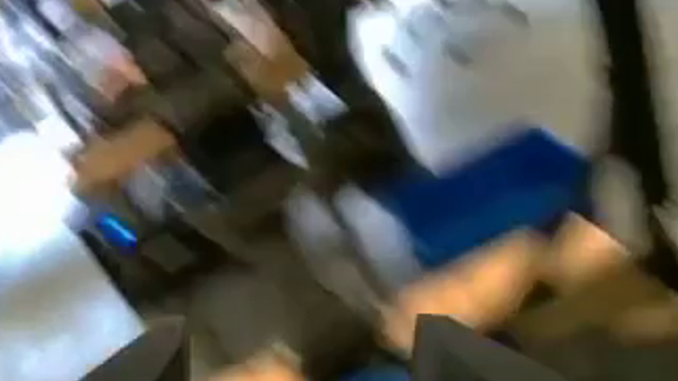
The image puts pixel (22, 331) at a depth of 9.8 feet.
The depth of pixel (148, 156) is 6.2 feet.
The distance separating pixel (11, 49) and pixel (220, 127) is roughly 14.0 feet.
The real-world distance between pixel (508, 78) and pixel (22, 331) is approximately 8.2 feet.
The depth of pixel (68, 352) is 8.9 feet.
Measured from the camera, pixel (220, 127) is 1.5 feet away.
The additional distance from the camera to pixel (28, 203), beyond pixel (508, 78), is 3.9 feet.
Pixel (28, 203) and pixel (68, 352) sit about 6.5 feet from each other.
